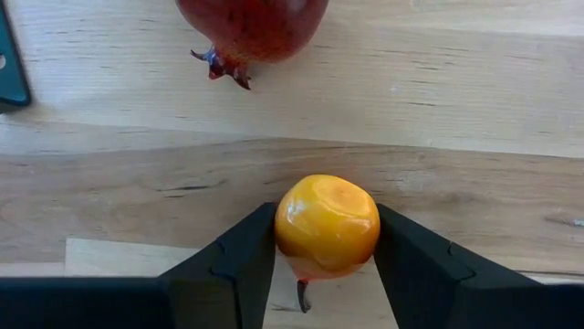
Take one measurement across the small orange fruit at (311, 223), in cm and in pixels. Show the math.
Real size: about 2.9 cm
Edge pixels: (287, 192), (352, 273)
Size in pixels = sqrt((352 - 287)^2 + (273 - 192)^2) = 104 px
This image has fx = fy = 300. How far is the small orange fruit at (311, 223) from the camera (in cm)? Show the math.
Depth = focal length * real size / size in pixels = 300 * 2.9 / 104 = 8.4 cm
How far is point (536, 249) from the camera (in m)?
0.102
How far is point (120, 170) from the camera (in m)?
0.111
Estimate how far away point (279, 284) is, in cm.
10.8
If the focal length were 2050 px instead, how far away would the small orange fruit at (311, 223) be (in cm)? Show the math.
Depth = focal length * real size / size in pixels = 2050 * 2.9 / 104 = 57.2 cm
